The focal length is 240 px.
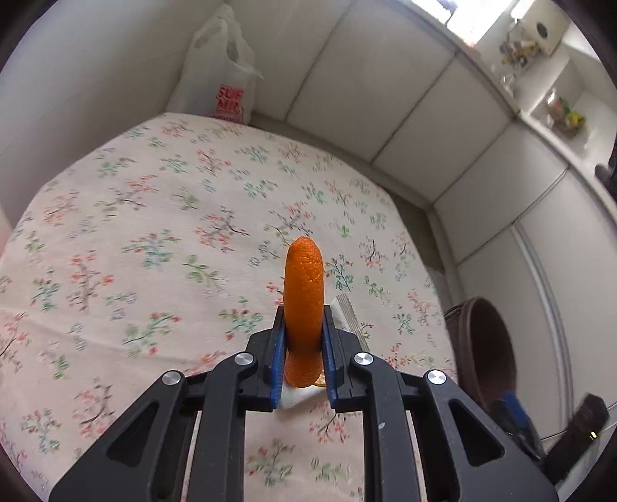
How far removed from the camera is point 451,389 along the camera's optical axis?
5.5 centimetres

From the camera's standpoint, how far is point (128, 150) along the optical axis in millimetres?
237

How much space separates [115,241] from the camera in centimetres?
17.7

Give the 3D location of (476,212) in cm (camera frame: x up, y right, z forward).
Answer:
(17.9, 72.0, 78.7)

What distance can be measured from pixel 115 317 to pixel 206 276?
94 millimetres

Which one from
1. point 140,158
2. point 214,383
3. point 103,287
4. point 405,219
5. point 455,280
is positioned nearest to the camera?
point 214,383

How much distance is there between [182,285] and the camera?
19.1 cm

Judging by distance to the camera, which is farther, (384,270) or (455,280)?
(455,280)

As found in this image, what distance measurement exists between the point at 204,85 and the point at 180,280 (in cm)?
64.1

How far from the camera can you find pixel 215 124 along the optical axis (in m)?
0.347

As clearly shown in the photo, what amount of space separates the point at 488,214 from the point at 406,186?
42.2 centimetres

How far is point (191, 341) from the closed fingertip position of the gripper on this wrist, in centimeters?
10.5

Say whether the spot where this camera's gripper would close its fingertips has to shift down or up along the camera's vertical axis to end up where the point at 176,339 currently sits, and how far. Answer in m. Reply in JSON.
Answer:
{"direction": "down", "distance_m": 0.033}

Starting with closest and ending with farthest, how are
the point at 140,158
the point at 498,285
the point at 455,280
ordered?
the point at 140,158, the point at 498,285, the point at 455,280

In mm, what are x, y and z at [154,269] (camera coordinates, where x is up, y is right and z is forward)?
(-12, -136, 185)

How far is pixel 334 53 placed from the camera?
1.930 feet

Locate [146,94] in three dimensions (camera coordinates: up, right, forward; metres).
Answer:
(0.438, -0.428, 0.428)

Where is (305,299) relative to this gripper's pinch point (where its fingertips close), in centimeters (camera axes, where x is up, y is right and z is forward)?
(1.7, 0.1, -3.6)

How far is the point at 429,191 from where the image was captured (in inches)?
40.04

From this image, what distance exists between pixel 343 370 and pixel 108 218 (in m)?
0.255

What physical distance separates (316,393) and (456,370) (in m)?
0.243

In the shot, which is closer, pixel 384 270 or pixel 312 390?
pixel 312 390

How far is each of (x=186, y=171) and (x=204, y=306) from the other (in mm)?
179

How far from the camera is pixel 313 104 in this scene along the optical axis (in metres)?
0.761

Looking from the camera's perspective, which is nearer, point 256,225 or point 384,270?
point 256,225

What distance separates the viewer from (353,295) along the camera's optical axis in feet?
0.890

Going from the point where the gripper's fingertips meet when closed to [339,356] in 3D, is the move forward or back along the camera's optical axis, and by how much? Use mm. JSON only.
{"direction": "back", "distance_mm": 52}
